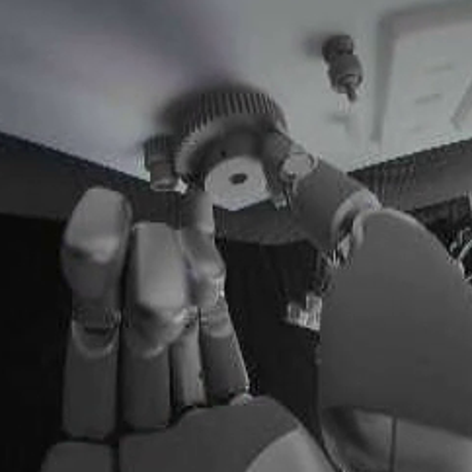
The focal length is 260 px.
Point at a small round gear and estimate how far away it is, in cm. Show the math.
Position in the image: (219, 114)
Endpoints: (176, 149), (270, 98)
Size in the image = √((270 - 176)² + (149 - 98)²) = 107 px
Actual size ≈ 4.8 cm
Distance from the camera = focal length · actual size / size in the image = 260 · 4.8 / 107 = 11.7 cm
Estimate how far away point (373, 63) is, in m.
0.102
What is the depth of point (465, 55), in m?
0.085
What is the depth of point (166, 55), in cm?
8.3
